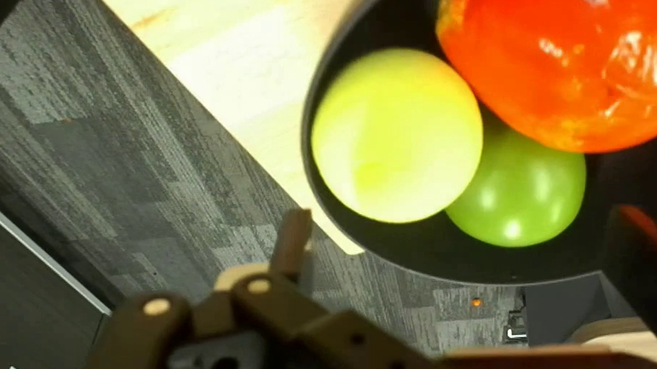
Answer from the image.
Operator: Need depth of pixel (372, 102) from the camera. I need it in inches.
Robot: approx. 6.1 inches
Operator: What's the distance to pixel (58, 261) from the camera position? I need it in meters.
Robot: approx. 1.747 meters
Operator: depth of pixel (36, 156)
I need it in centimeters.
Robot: approx. 142.3 centimeters
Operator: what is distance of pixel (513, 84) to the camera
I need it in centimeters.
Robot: approx. 14.4 centimeters
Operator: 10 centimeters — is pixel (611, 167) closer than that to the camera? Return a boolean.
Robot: false
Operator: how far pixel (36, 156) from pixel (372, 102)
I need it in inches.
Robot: approx. 57.9 inches
